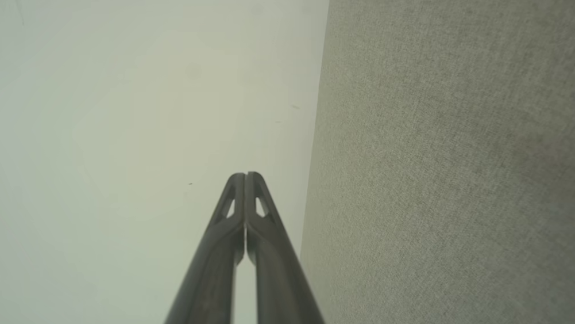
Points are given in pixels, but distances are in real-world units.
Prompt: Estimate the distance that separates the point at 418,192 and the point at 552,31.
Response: 11 centimetres

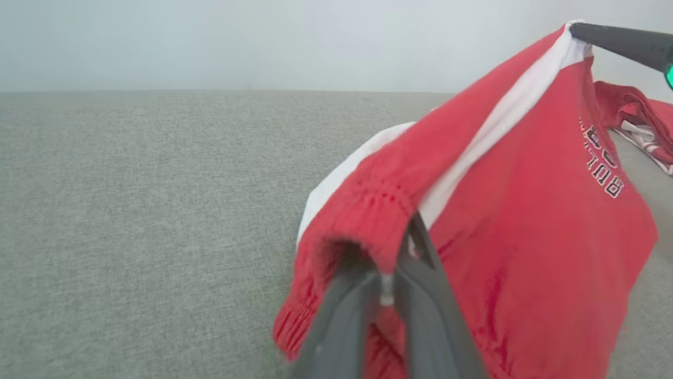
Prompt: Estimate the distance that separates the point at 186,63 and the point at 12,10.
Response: 16 centimetres

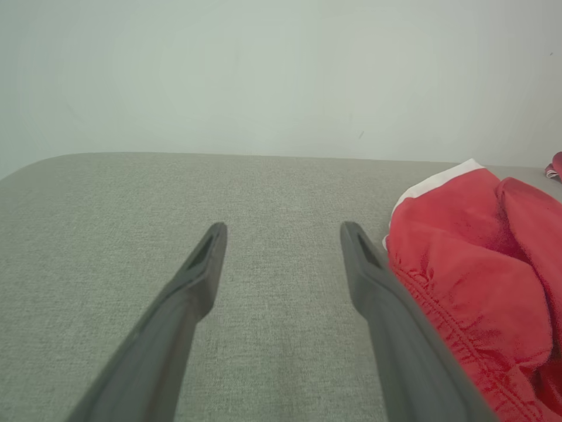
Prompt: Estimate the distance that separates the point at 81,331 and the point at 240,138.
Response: 49 centimetres

